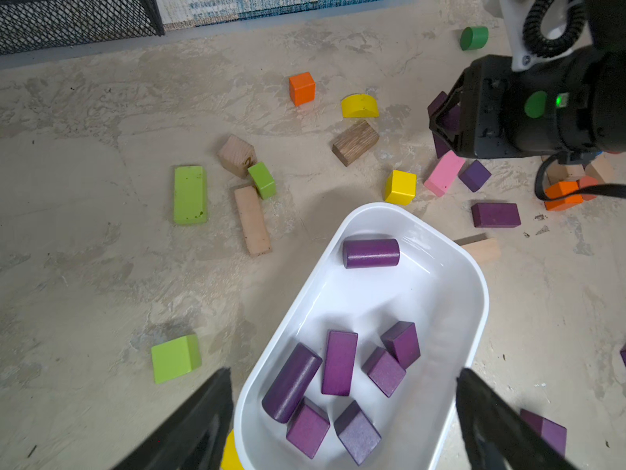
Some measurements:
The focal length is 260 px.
Query: In image terms, which way, left or right, should the gripper shift to go from the pink bar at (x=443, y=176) over to the purple cube at (x=341, y=341)?
Result: left
Query: To put the purple cube at (x=341, y=341) on the opposite side of the pink bar in the camera's view, should it be moved right or left?
Result: right
Query: If a loop walks image rows from top to bottom, which of the pink bar or the purple cube at (x=341, y=341) does it hit first?
Result: the pink bar
